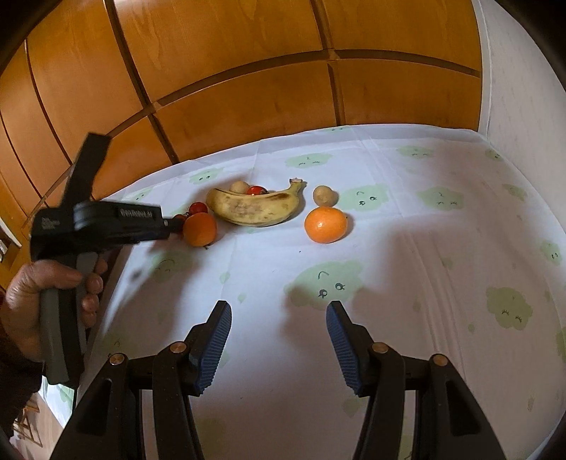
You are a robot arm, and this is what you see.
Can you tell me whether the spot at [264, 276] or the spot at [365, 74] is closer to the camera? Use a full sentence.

Comparing the spot at [264, 276] with the spot at [365, 74], the nearer to the camera is the spot at [264, 276].

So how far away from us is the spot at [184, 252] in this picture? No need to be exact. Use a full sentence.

The camera sees the spot at [184, 252] at a depth of 243 mm.

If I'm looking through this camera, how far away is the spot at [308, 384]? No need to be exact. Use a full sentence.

Looking through the camera, the spot at [308, 384] is about 127 mm away.

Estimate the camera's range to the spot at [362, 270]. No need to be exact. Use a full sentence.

Looking through the camera, the spot at [362, 270] is about 177 mm away.

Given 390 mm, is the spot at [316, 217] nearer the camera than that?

Yes.

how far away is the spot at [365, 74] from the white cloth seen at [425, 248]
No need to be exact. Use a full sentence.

The actual distance between the white cloth seen at [425, 248] and the spot at [365, 74] is close to 349 mm.

